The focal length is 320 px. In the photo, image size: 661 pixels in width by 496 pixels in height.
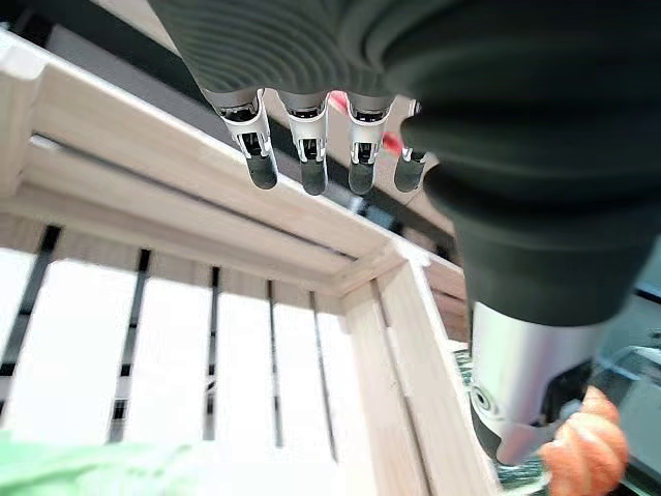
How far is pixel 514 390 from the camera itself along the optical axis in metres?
0.072

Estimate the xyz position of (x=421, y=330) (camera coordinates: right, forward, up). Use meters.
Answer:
(0.116, 0.406, -0.106)

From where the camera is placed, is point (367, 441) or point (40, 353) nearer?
point (40, 353)

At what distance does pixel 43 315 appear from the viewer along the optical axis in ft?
0.855

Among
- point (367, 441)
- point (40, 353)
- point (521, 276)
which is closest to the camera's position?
point (521, 276)

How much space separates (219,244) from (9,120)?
0.201m

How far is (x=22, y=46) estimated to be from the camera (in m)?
0.194

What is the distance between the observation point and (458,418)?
34.0 cm

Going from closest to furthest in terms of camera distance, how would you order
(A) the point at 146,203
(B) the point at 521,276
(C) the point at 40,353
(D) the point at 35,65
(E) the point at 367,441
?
(B) the point at 521,276 < (D) the point at 35,65 < (C) the point at 40,353 < (A) the point at 146,203 < (E) the point at 367,441

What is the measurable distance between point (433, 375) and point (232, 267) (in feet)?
0.909

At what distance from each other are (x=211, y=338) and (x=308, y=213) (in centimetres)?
17.3

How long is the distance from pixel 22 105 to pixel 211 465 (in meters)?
0.309

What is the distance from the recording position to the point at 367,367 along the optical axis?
44.5 cm

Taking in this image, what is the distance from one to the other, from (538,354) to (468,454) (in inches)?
13.19

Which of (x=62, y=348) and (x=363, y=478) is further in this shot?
(x=363, y=478)

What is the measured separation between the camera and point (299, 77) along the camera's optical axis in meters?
0.081

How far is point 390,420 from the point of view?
395 mm

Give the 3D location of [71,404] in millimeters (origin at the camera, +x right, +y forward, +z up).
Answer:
(-194, 243, -118)

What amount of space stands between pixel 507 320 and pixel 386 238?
1.251 ft

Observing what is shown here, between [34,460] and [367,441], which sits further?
[367,441]

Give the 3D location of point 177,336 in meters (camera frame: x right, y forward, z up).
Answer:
(-0.151, 0.322, -0.088)

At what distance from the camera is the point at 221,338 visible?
35.2cm

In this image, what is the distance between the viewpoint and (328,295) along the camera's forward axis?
498 mm
